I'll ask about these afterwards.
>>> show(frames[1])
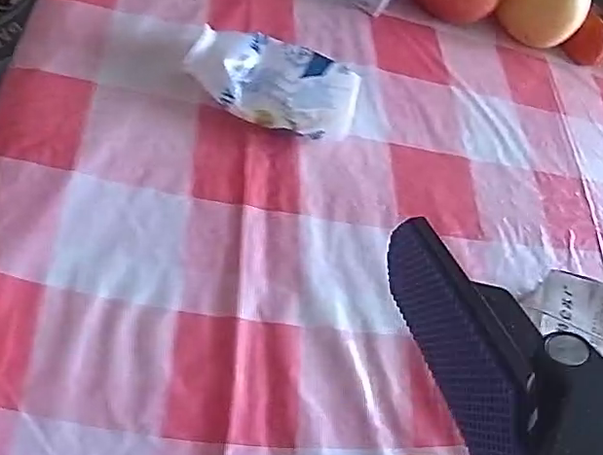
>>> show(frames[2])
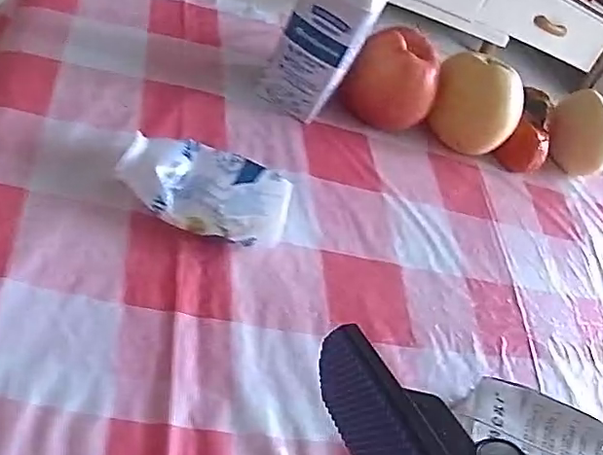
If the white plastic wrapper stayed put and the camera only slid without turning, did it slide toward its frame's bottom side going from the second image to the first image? Yes.
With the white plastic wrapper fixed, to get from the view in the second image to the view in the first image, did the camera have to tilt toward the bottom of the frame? Yes.
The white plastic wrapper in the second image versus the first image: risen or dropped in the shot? Dropped.
